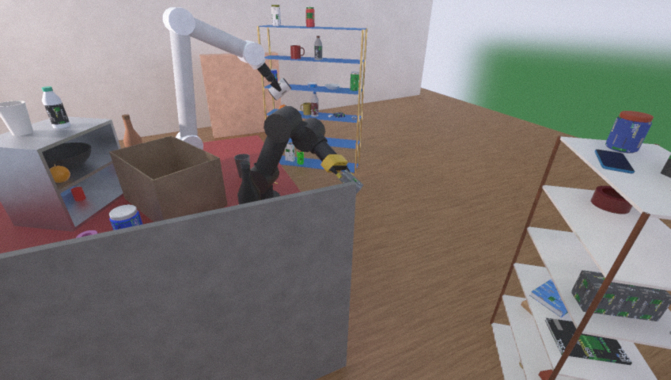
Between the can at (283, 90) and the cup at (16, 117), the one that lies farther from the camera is the can.
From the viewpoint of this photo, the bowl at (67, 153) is 4.5 ft away.
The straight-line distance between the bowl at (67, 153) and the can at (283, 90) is 3.3 ft.
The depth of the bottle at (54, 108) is 4.0 ft.
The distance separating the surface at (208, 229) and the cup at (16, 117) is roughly 3.0 ft.
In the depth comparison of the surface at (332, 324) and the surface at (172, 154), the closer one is the surface at (332, 324).
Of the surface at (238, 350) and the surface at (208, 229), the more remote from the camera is the surface at (238, 350).
